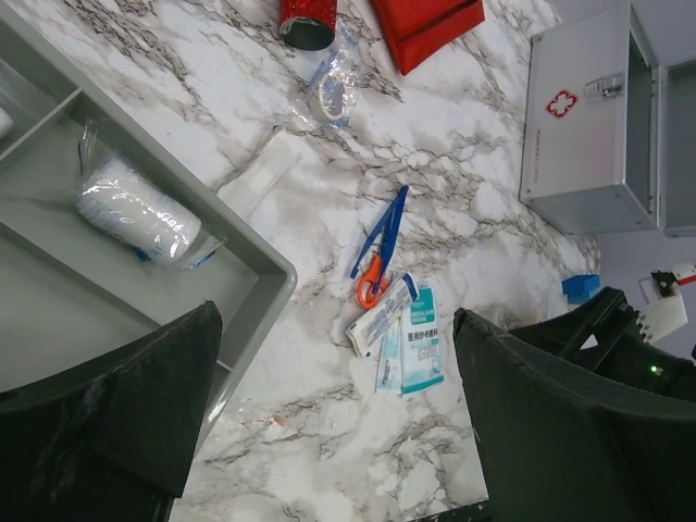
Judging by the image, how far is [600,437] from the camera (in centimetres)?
6.2

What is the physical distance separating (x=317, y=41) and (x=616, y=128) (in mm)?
368

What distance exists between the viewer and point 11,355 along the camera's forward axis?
0.640 ft

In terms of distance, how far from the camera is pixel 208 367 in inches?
5.53

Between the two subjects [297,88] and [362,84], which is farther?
[362,84]

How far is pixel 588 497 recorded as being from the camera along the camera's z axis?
6.7 cm

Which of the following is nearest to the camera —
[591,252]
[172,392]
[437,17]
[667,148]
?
[172,392]

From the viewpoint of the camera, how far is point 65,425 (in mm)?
72

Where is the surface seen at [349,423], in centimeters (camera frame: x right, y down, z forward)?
(-0.1, 12.4, 33.6)

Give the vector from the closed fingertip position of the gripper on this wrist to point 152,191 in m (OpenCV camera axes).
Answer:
(-0.093, -0.056, 0.064)

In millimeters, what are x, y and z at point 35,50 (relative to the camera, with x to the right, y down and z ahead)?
(-135, -92, 180)

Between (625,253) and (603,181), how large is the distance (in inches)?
14.60

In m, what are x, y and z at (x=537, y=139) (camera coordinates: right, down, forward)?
(0.242, -0.164, 0.549)

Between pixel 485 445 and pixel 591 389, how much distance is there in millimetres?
46

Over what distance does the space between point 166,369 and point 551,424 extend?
9.0 centimetres

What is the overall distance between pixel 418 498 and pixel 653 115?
600mm

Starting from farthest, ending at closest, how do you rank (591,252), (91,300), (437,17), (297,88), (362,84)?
1. (591,252)
2. (437,17)
3. (362,84)
4. (297,88)
5. (91,300)

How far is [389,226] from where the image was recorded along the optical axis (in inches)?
14.63

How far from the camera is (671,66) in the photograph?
24.11 inches

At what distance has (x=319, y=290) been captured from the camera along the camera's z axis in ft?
1.05

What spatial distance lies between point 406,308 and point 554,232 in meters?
0.36

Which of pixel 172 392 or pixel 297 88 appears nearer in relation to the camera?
pixel 172 392

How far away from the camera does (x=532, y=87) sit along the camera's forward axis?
57.5 centimetres

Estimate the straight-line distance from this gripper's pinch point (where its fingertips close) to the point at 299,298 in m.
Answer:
0.16

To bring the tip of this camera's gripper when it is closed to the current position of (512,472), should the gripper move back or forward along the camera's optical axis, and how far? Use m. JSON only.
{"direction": "back", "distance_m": 0.053}

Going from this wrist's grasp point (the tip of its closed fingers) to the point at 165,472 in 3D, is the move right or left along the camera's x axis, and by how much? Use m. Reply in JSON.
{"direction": "left", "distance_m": 0.041}

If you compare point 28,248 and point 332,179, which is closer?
point 28,248
